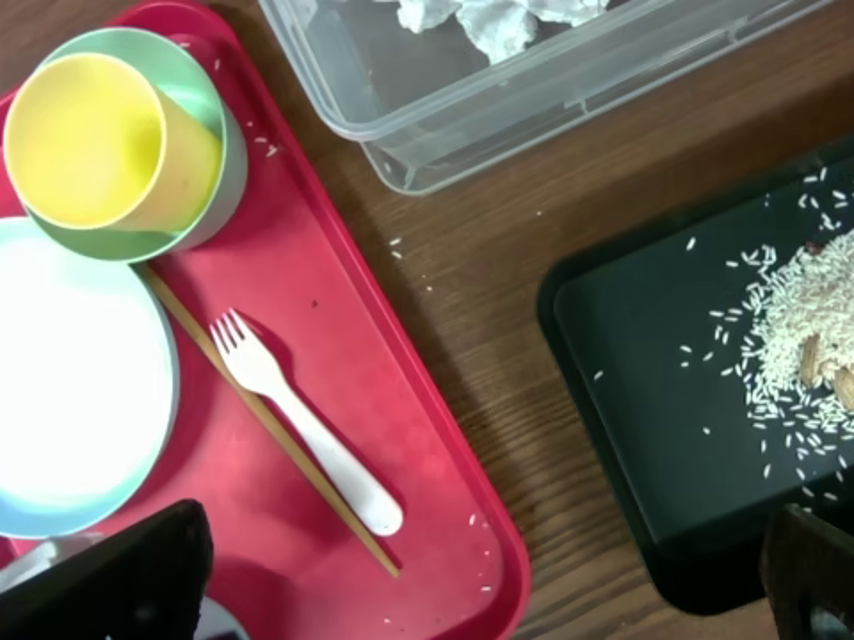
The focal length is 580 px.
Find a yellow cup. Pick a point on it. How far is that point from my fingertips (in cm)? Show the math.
Where the fingertips would meet: pixel (484, 530), depth ≈ 9.5 cm
Yellow cup: pixel (112, 159), depth ≈ 26.8 cm
Forward = object depth - fingertip depth = 26.8 - 9.5 = 17.3 cm
Right of the fingertips ≈ -17.5 cm
Down from the fingertips ≈ -11.0 cm
Total distance = sqrt(forward^2 + right^2 + down^2) = sqrt(17.3^2 + (-17.5)^2 + (-11.0)^2) = 27.0 cm
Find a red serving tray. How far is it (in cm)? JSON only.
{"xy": [303, 585], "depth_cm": 33.0}
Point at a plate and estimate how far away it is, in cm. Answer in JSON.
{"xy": [50, 361], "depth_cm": 34.3}
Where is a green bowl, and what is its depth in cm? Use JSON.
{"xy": [141, 47], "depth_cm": 28.7}
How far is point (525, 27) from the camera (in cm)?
29.3
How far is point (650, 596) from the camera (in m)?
0.31
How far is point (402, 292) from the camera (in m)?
0.32
